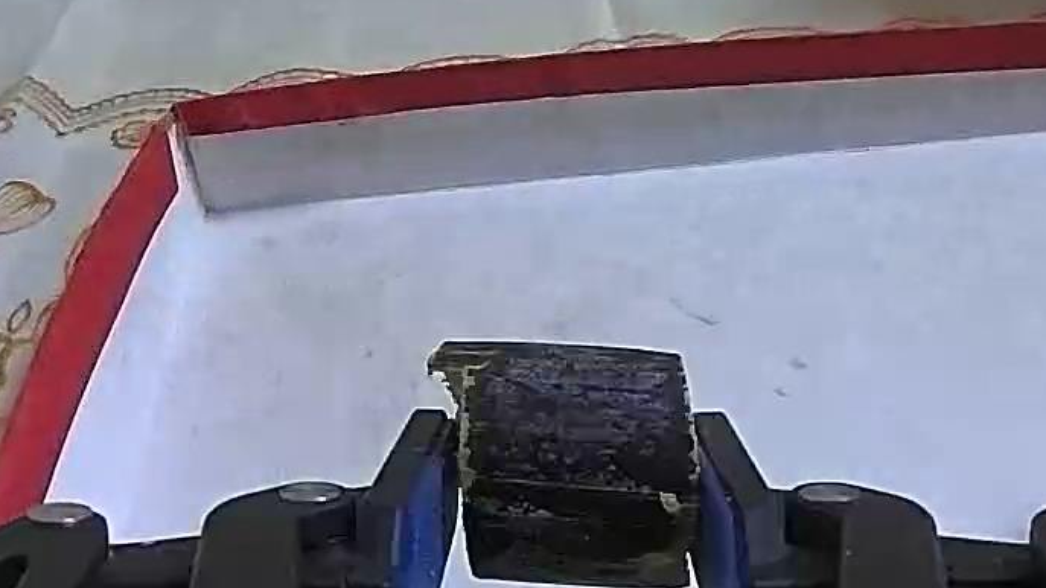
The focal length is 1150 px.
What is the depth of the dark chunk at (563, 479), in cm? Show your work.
Actual size ≈ 3.0 cm
Endpoints: (563, 345), (563, 581)
Apparent size = 581 - 345 = 236 px
Depth = focal length · actual size / apparent size = 1150 · 3.0 / 236 = 14.6 cm
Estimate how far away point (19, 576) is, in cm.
8.5
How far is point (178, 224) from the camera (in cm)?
28.7
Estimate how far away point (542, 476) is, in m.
0.13
